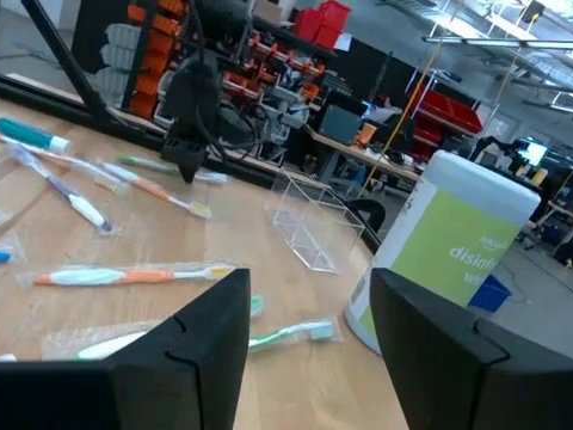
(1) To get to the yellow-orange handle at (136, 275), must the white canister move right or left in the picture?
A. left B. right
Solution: A
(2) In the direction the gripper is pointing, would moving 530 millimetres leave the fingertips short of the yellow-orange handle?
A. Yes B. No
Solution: B
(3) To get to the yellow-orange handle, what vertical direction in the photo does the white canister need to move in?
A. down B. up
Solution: A
